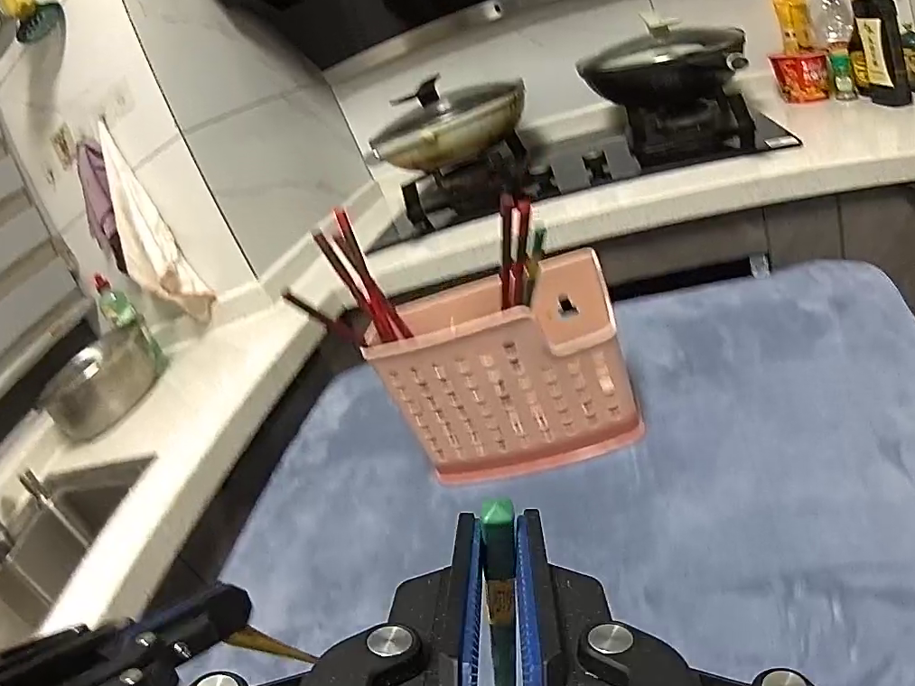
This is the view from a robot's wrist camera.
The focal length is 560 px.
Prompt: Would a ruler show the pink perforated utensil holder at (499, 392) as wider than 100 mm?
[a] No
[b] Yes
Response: b

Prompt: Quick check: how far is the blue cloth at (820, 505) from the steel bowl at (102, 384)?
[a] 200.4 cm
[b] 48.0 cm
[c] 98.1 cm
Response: c

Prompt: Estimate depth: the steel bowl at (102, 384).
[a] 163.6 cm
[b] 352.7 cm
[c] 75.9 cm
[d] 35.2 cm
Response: c

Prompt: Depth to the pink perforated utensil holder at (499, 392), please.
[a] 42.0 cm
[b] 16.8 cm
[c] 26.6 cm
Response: a

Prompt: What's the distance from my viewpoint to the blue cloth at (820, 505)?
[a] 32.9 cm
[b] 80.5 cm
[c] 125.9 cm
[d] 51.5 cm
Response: a

